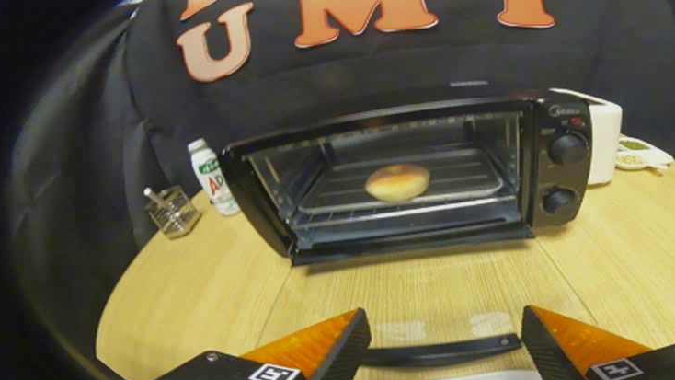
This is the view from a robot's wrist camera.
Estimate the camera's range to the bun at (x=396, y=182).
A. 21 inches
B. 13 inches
B.
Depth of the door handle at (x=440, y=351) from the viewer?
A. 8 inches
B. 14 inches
A.
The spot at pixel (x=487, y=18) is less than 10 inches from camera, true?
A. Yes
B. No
B.
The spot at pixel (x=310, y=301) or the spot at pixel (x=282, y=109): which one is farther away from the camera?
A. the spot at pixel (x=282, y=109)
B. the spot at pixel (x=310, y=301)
A.
